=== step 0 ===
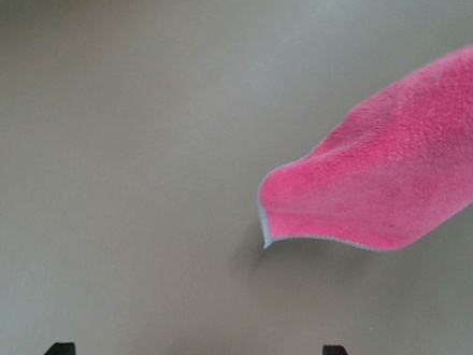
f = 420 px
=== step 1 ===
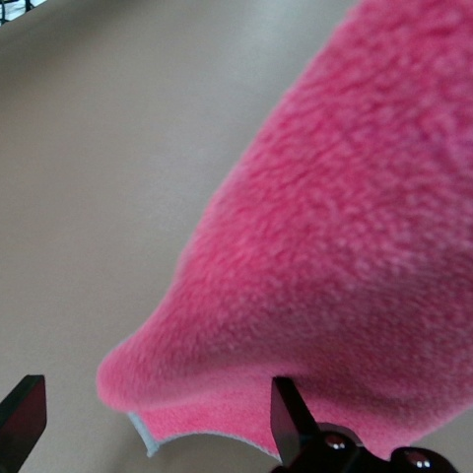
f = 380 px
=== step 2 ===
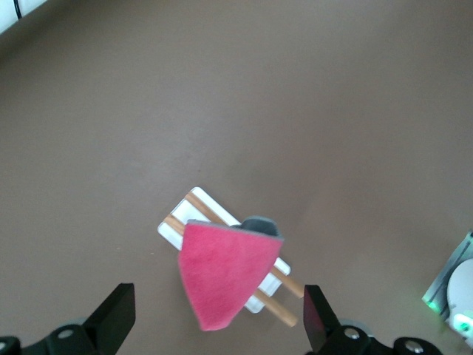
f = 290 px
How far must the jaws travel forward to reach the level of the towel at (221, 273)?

About 173 millimeters

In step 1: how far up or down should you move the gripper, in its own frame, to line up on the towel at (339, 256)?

64 millimeters up

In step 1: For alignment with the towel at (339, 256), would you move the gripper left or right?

Right

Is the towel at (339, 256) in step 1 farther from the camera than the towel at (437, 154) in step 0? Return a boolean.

False

